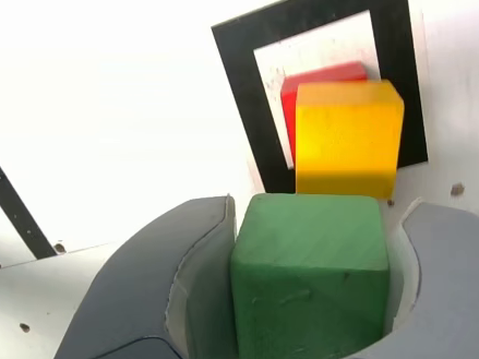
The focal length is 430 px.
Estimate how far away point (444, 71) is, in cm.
22.1
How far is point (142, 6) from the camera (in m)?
0.23
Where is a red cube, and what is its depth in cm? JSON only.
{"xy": [351, 70], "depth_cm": 21.3}
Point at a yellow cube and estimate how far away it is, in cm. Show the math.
Location: (349, 120)
Edges: (296, 139), (399, 139)
Span in the image = 399 − 296 = 103 px
Physical span ≈ 4.0 cm
Depth = focal length × physical span ÷ span in the image = 430 × 4.0 ÷ 103 = 16.7 cm
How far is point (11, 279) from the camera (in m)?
0.35
